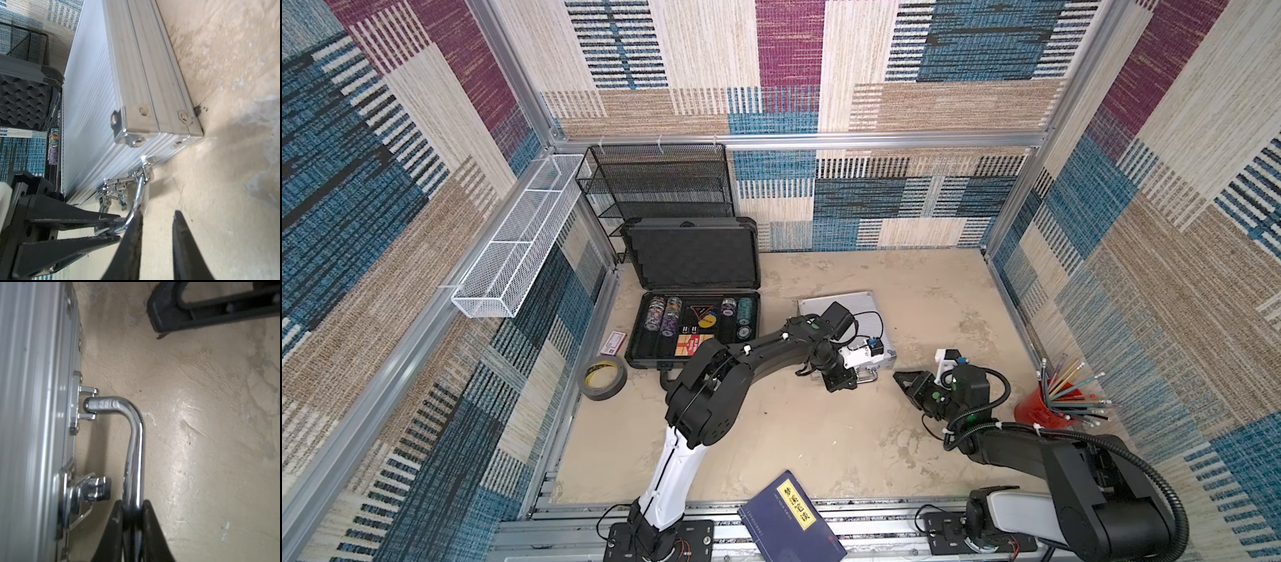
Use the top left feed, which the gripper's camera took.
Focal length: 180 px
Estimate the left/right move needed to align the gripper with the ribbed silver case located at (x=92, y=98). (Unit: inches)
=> 2.7 in left
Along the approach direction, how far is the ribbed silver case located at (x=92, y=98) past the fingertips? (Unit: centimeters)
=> approx. 11.2 cm
